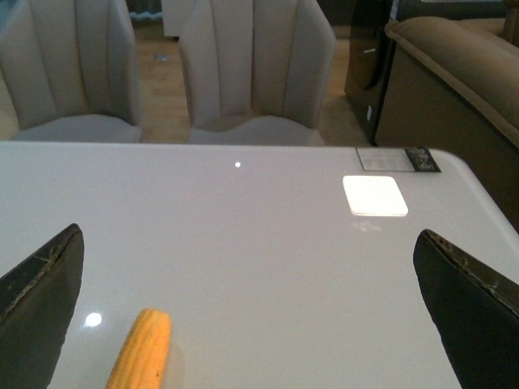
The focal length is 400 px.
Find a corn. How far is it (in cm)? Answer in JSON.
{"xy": [141, 350], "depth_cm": 38.0}
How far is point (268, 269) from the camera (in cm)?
53.5
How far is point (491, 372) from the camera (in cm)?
7.7
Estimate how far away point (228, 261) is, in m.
0.548
